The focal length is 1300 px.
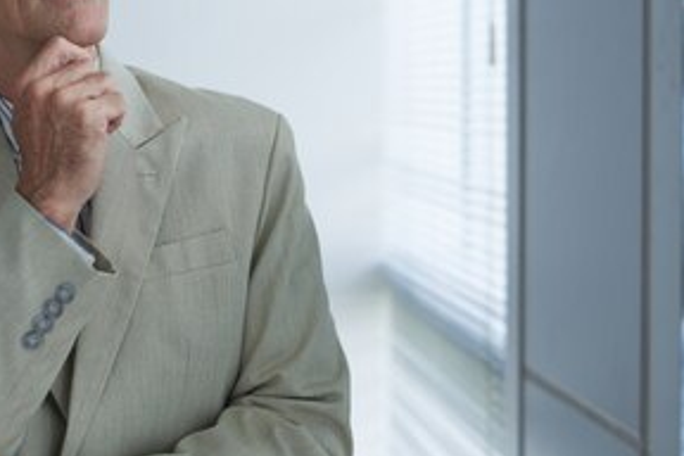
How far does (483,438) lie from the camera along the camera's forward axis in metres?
2.39

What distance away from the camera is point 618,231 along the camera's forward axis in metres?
1.62

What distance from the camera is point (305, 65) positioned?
3.17m

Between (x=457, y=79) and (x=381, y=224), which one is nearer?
(x=457, y=79)

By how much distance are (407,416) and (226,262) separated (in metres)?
1.69

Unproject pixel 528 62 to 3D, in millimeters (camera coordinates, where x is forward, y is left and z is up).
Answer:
(1946, -279, 247)

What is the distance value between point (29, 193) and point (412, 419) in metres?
1.84

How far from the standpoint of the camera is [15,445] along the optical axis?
132cm

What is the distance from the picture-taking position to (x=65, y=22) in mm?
1305

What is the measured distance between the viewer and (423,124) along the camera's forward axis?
2.84 metres

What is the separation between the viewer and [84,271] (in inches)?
49.8

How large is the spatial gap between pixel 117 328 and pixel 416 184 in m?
1.63

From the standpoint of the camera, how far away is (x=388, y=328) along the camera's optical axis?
327 centimetres

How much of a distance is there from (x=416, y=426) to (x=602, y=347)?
1289mm

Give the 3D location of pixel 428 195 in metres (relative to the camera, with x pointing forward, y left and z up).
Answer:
(2.81, -0.19, 0.07)

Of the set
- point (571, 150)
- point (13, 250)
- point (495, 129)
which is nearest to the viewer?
point (13, 250)

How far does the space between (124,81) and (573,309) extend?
72 cm

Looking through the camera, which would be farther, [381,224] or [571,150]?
[381,224]

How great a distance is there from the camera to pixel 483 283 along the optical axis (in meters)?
2.44

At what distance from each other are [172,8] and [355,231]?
0.71 m

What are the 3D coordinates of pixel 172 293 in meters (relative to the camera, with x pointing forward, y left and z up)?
(1.40, 0.18, -0.07)

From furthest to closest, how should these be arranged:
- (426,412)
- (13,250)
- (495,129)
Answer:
(426,412)
(495,129)
(13,250)

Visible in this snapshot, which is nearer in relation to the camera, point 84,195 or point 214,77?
point 84,195
